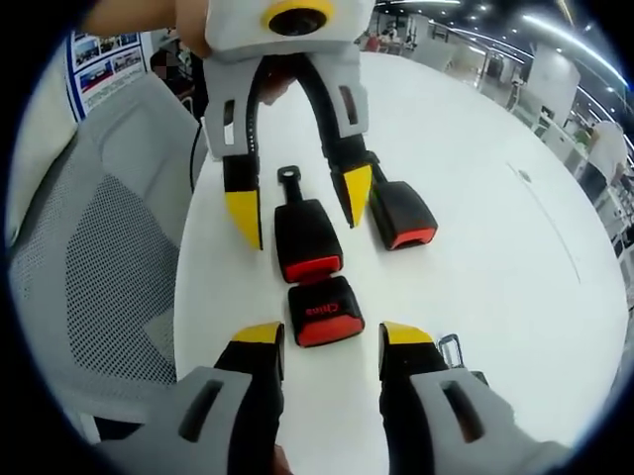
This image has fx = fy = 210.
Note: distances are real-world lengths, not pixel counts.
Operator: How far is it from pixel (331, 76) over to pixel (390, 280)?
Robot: 0.169 m
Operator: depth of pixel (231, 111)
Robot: 0.099 m
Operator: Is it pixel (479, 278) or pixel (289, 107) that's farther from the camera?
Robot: pixel (289, 107)
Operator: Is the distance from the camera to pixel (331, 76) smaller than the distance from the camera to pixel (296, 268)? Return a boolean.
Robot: true
